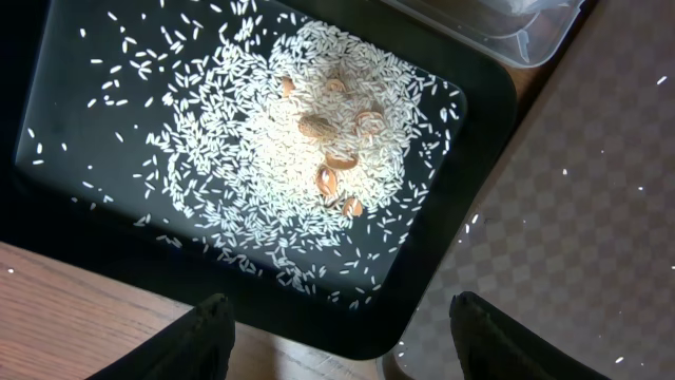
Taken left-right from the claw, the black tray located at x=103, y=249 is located 14.0 cm left.
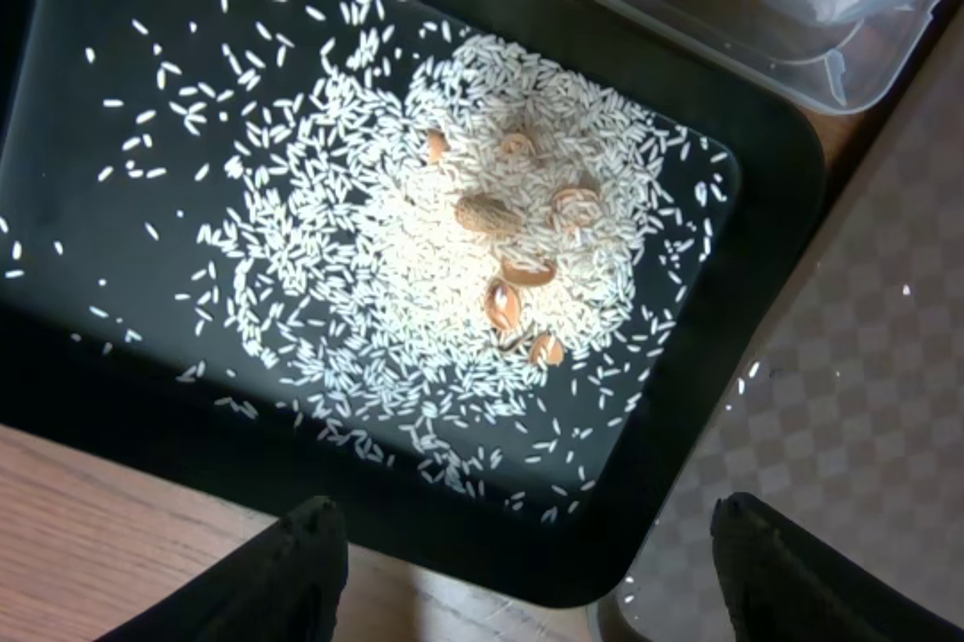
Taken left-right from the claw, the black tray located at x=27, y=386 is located 16.8 cm left.
